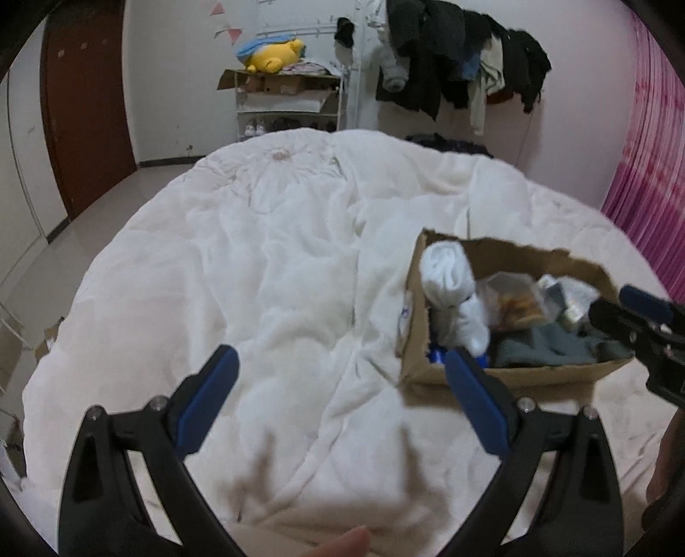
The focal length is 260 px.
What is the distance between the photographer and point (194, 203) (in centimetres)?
39.9

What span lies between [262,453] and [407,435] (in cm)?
11.9

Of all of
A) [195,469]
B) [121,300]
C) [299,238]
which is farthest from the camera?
[299,238]

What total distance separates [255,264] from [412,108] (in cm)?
139.7

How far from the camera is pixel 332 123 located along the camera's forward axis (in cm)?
159.2

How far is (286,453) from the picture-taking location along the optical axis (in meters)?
0.178

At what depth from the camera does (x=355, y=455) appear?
0.162 m

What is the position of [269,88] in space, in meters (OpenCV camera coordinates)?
(-0.460, -1.239, 1.355)

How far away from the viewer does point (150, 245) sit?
11.57 inches

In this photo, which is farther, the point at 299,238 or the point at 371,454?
the point at 299,238

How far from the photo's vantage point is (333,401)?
211mm

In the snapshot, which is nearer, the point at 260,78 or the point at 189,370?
the point at 189,370

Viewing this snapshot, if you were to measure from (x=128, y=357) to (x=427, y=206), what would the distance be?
460 mm

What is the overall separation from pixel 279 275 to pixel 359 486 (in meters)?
0.241

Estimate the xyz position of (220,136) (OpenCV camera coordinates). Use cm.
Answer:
(-108.2, -128.3, 197.9)

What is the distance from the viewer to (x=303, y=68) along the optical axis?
123.2cm

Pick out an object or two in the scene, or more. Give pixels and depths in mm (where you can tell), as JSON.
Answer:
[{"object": "white shelf rack", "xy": [291, 99], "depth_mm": 1409}, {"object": "brown door", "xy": [86, 107]}, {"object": "white duvet", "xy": [278, 266], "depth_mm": 322}, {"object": "pink curtain", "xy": [651, 163]}, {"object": "yellow plush toy", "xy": [274, 58], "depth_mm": 1146}, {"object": "torn cardboard box", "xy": [505, 377]}]

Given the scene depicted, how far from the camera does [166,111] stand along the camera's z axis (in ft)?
5.905
